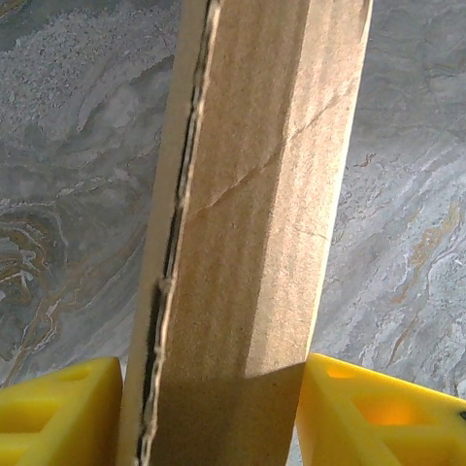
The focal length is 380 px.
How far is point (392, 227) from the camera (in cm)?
23.7
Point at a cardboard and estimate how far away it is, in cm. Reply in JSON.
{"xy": [267, 70], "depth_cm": 7.0}
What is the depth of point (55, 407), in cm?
6.8
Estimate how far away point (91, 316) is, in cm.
21.6
